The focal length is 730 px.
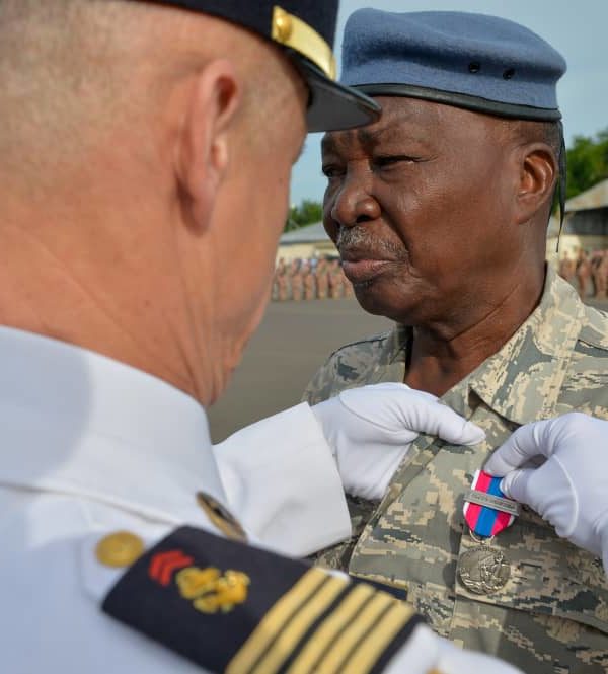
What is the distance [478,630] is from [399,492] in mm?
374

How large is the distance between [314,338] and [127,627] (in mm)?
11805

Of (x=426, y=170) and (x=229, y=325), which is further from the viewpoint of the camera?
(x=426, y=170)

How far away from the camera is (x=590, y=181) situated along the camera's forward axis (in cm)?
4325

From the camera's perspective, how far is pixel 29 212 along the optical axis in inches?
31.5

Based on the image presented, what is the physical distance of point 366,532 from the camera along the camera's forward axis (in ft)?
6.11

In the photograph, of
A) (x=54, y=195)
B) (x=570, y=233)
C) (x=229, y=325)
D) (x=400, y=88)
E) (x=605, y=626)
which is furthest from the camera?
(x=570, y=233)

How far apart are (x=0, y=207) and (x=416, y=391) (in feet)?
4.25

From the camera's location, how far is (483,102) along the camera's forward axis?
1865mm

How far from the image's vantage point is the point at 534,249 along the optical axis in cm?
204

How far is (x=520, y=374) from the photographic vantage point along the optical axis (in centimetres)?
189

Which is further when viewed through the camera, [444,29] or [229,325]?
[444,29]

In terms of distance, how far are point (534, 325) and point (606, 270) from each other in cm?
2106

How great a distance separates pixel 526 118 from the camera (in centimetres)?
191

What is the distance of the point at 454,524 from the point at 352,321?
13410mm

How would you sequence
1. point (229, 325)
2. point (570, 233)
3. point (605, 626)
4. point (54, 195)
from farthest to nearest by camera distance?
point (570, 233)
point (605, 626)
point (229, 325)
point (54, 195)

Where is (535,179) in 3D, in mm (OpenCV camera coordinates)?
(630, -427, 1974)

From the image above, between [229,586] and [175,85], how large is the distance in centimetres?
53

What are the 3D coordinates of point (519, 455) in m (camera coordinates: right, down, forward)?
(0.50, 0.28, 1.70)

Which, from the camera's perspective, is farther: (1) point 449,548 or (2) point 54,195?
(1) point 449,548

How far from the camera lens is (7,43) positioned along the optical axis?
84cm

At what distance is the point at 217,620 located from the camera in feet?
2.18

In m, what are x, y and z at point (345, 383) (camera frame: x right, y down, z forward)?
(0.14, 0.15, 2.40)
